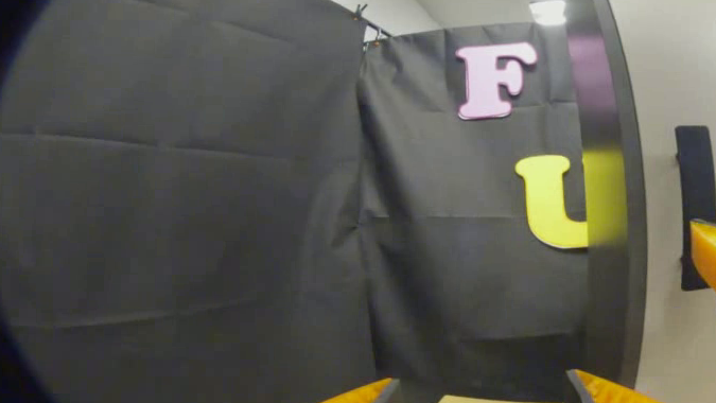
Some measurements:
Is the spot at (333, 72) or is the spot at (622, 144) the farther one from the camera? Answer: spot at (333, 72)
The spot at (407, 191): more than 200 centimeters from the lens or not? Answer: no
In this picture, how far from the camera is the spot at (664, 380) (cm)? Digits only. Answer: 18.1
